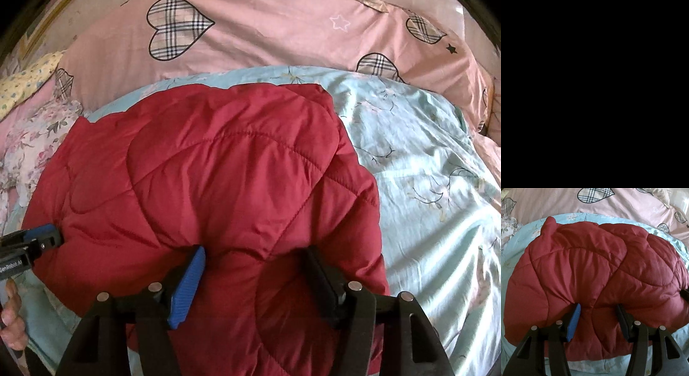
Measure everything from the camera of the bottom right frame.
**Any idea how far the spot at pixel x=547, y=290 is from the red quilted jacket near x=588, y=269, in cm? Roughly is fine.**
6

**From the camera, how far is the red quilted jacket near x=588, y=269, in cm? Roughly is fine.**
12

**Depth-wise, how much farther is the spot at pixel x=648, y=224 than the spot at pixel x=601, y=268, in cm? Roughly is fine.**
32

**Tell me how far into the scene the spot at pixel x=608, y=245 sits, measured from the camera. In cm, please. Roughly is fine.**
14

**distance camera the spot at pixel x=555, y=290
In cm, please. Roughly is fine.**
11

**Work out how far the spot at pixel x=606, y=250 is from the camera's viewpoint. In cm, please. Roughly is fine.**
13

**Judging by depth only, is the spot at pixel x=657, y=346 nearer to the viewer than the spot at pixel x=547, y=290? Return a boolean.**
True

